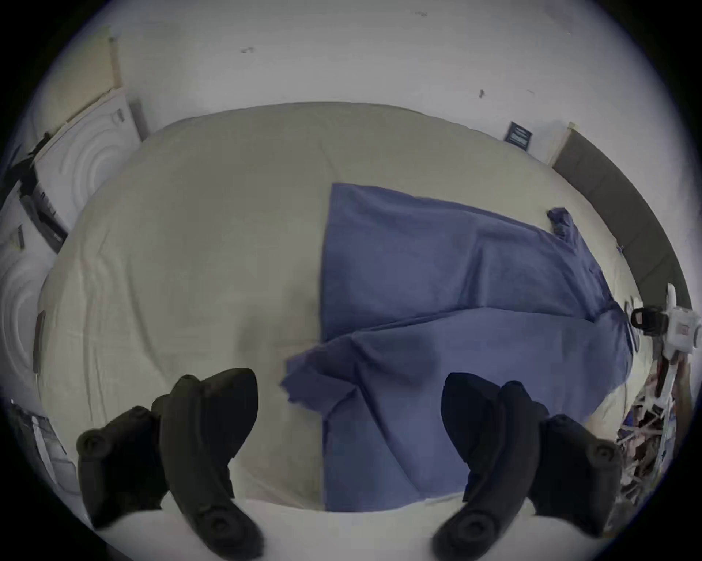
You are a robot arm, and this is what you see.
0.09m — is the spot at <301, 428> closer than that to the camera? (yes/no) No
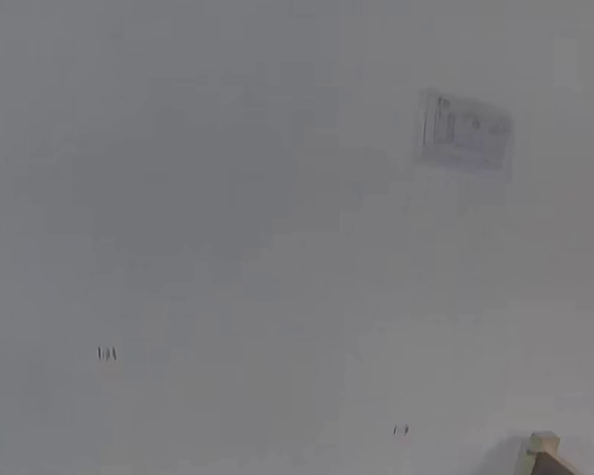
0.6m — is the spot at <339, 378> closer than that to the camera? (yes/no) No
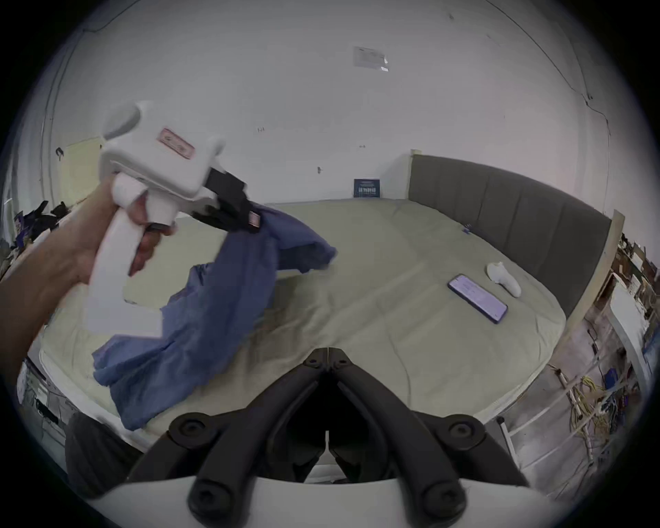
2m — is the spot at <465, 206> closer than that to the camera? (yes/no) Yes
